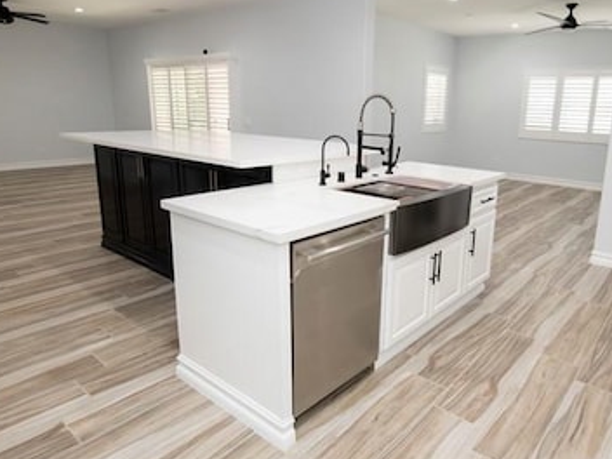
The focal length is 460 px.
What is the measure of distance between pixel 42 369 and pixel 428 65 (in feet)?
23.5

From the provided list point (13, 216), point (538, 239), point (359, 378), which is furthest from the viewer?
point (13, 216)

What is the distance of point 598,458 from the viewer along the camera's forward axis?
1.76 metres

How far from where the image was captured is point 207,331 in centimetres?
223

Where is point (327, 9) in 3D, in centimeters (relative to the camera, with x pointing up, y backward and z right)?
(258, -526, 29)

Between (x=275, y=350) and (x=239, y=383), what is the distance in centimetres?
36

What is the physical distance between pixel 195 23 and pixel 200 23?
149mm

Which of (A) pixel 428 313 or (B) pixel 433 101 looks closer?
(A) pixel 428 313

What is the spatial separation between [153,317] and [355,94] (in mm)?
3314

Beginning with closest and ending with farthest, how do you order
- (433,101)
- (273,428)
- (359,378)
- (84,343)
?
(273,428)
(359,378)
(84,343)
(433,101)

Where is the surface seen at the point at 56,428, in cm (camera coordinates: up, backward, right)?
(-84, -216, -104)

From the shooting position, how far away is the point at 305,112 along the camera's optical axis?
5.78 meters

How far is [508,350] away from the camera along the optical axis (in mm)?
2567

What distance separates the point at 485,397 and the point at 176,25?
751 centimetres

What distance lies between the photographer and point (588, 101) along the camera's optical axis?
6798 millimetres

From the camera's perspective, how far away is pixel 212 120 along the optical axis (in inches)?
292

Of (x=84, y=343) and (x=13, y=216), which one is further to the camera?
(x=13, y=216)

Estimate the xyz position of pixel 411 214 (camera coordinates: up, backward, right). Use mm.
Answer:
(77, -2238, 538)

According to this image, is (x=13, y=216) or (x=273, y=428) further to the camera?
(x=13, y=216)

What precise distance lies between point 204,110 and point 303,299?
6.29 m

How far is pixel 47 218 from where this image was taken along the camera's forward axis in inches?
223

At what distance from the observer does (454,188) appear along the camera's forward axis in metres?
2.49

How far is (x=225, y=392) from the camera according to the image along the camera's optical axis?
2.21 meters
